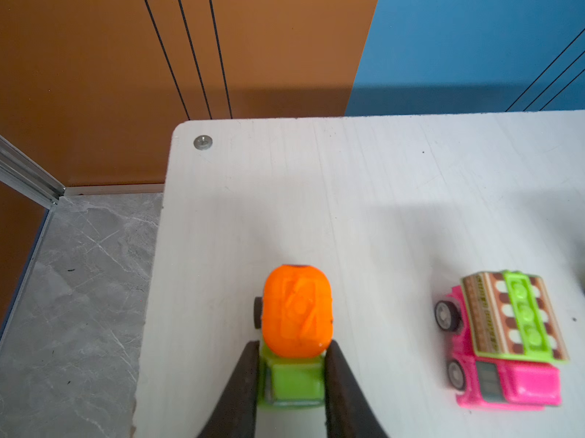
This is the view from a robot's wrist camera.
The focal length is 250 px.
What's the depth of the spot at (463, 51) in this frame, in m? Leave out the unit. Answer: 0.362
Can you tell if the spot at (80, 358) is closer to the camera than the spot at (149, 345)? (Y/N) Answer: N
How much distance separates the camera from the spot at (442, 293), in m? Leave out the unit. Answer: 0.129
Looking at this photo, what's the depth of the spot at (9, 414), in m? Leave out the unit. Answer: 0.368
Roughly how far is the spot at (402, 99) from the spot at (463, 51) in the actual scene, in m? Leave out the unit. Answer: 0.099
